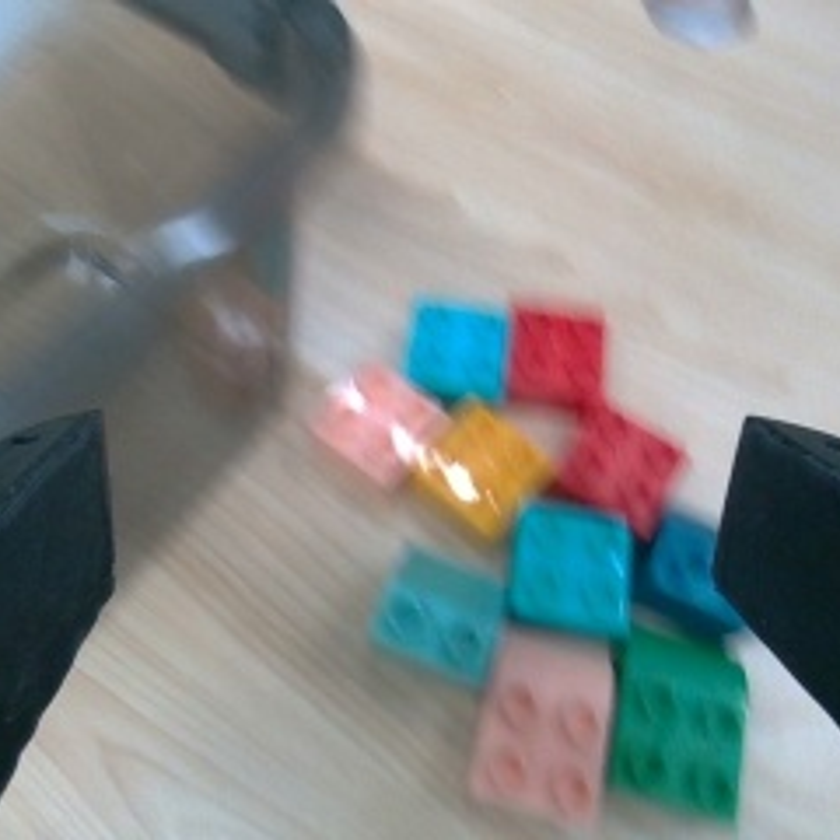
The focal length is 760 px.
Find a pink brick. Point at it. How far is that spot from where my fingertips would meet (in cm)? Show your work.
Where the fingertips would meet: pixel (398, 463), depth ~ 11.2 cm
Pink brick: pixel (547, 701), depth ~ 20.0 cm
Forward = object depth - fingertip depth = 20.0 - 11.2 = 8.8 cm
Right of the fingertips ~ 4.7 cm
Down from the fingertips ~ 6.8 cm
Straight-line distance = sqrt(forward**2 + right**2 + down**2) = sqrt(8.8**2 + 4.7**2 + 6.8**2) = 12.1 cm
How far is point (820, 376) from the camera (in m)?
0.262
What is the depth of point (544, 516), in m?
0.220
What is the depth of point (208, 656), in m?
0.224
